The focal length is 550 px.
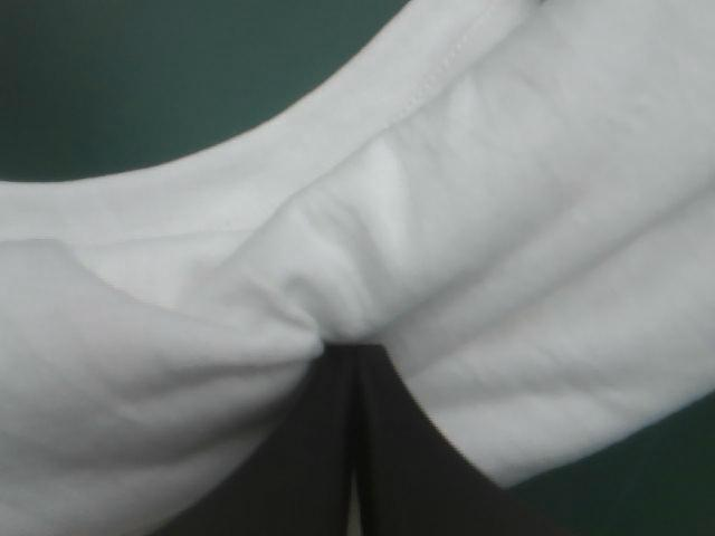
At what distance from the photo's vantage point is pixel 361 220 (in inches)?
4.62

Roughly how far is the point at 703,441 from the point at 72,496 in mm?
152

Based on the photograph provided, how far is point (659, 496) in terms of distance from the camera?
143mm

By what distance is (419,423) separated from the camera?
85 mm

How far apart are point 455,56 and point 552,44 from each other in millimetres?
22

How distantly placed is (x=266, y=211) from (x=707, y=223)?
10.3 cm

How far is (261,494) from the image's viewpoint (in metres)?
0.066

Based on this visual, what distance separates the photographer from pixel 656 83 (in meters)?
0.122

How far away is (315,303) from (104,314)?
43 mm

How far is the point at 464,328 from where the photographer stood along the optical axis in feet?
0.408

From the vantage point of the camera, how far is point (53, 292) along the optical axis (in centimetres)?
11.6

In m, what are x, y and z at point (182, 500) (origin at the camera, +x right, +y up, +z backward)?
(-0.037, -0.057, -0.122)

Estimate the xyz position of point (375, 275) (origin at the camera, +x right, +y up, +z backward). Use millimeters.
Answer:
(5, -7, -116)

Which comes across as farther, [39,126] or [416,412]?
[39,126]

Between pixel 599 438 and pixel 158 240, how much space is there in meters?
0.112

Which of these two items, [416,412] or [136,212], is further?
[136,212]

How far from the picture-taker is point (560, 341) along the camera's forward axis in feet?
0.415

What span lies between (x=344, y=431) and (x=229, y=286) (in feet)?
0.148

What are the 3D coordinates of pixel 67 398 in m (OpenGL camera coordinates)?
(-0.057, -0.031, -0.111)

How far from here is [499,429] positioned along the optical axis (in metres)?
0.127

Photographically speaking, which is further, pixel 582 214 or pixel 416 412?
pixel 582 214
